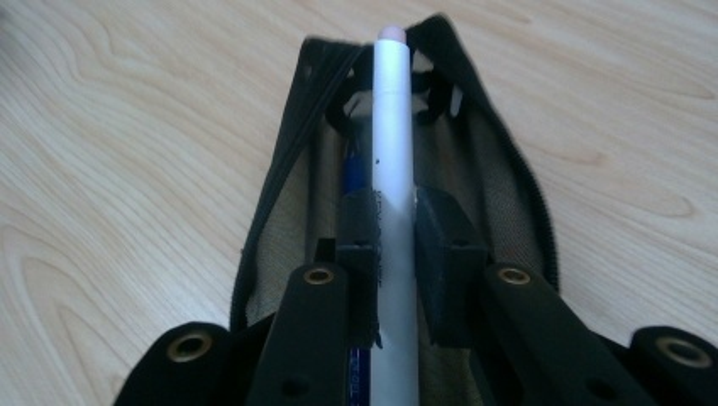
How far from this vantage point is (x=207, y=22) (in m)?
0.247

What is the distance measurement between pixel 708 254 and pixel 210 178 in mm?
236

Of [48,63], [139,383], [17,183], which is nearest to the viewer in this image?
[139,383]

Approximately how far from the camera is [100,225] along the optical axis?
0.650 feet

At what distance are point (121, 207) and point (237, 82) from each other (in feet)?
0.321

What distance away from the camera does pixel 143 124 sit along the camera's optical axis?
0.726 ft

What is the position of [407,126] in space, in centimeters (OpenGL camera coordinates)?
(1.5, 2.3, -11.2)

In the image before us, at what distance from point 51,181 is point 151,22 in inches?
4.93

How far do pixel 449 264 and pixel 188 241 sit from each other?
155 mm

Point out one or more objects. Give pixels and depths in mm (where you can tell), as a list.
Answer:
- white pen (393, 127): 109 mm
- open pencil case (500, 210)
- blue pen (353, 181)

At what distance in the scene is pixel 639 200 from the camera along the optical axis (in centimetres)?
16.7

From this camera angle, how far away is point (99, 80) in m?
0.240

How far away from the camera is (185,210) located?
0.640ft

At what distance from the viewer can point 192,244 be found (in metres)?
0.187

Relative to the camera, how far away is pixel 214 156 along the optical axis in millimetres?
206

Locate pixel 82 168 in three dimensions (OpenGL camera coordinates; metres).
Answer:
(-0.162, 0.020, -0.215)

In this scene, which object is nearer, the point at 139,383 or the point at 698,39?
the point at 139,383

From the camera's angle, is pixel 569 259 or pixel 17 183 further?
pixel 17 183
